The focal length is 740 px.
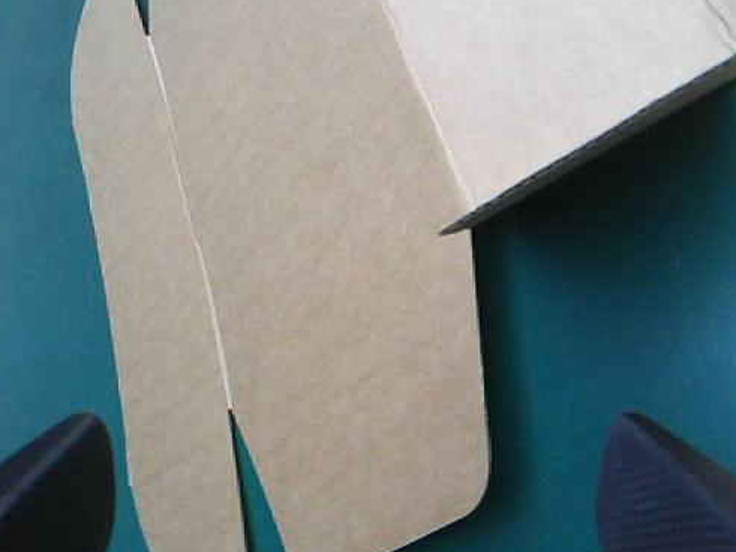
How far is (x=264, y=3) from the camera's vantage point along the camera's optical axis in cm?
39.9

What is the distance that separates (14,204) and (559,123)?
0.486 meters

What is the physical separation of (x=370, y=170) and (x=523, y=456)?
13.7 cm

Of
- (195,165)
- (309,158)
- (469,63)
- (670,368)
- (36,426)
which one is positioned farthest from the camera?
(36,426)

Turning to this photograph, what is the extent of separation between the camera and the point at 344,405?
1.028 ft

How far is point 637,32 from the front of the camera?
0.838ft

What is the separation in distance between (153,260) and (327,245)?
0.156 meters

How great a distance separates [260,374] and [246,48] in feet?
0.586

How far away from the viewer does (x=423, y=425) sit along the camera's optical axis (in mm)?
279

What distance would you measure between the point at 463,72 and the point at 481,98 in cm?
1.6

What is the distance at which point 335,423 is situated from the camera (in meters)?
0.315

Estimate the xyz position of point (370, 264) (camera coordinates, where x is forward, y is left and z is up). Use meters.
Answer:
(0.315, -0.001, 0.005)

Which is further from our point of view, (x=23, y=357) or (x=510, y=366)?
(x=23, y=357)

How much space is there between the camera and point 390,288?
0.305 meters

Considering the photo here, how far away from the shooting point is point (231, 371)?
378 mm

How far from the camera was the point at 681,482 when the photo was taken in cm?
9.7

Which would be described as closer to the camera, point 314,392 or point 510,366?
point 510,366

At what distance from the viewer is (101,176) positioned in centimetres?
50.3

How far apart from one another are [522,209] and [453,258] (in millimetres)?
32

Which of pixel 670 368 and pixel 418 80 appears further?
pixel 418 80

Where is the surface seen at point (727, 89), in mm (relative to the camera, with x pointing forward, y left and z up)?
(238, -113, 59)

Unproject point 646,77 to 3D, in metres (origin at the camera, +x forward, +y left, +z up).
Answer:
(0.251, -0.092, 0.066)

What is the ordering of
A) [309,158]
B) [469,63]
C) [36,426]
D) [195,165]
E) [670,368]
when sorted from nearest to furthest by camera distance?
[670,368], [469,63], [309,158], [195,165], [36,426]
